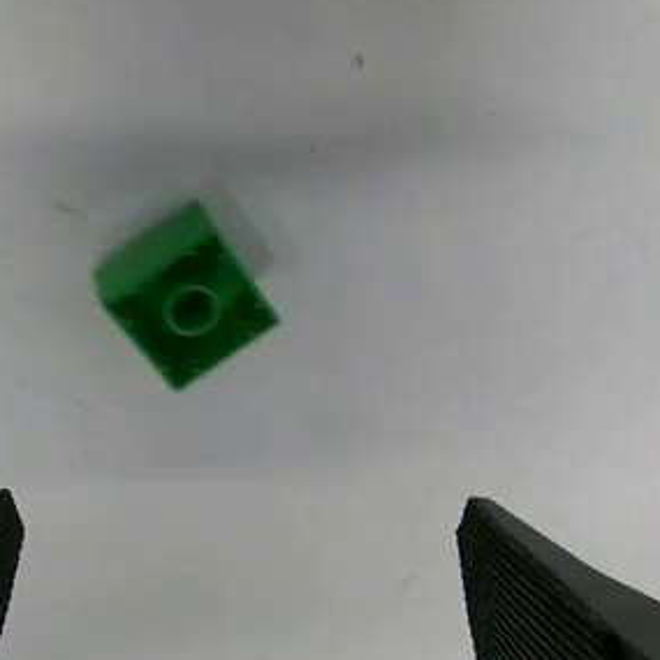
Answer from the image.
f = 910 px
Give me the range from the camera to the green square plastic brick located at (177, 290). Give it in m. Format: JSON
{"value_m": 0.211}
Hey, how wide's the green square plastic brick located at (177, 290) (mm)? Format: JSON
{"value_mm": 31}
